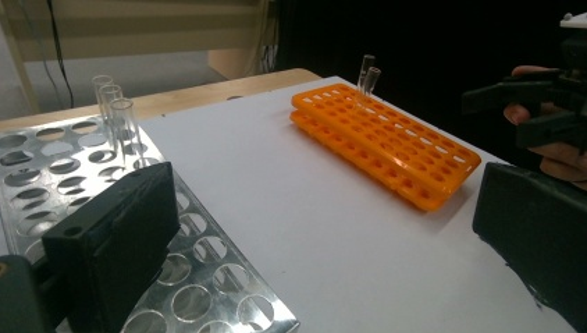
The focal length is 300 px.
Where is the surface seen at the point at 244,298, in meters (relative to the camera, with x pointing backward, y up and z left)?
(-0.161, -0.071, 0.026)

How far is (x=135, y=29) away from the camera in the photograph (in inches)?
54.87

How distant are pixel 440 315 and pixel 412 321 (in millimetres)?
28

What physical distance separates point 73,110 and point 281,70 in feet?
4.015

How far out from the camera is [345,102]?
17.75 inches

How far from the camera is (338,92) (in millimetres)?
482

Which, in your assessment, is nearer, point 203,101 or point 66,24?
point 203,101

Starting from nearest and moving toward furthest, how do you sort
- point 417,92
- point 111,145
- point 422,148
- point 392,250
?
point 111,145 < point 392,250 < point 422,148 < point 417,92

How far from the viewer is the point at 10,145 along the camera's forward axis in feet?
0.717

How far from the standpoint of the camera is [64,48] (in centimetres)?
125.4

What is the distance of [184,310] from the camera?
0.490ft

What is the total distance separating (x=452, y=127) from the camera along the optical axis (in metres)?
1.085

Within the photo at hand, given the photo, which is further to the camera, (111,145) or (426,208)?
(426,208)

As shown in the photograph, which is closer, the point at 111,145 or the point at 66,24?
the point at 111,145

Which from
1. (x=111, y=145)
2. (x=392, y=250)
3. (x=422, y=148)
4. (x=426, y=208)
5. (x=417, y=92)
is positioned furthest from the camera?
(x=417, y=92)

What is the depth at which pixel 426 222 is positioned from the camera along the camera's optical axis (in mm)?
345

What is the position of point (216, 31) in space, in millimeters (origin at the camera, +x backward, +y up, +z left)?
(-1649, 739, 423)

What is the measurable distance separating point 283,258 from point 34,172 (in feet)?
0.644

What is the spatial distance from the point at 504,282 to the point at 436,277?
7.5 cm

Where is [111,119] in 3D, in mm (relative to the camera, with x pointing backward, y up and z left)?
(-250, 39, 151)

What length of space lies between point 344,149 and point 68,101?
5.287 ft

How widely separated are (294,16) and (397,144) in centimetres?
122.1

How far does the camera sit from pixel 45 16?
1155 mm
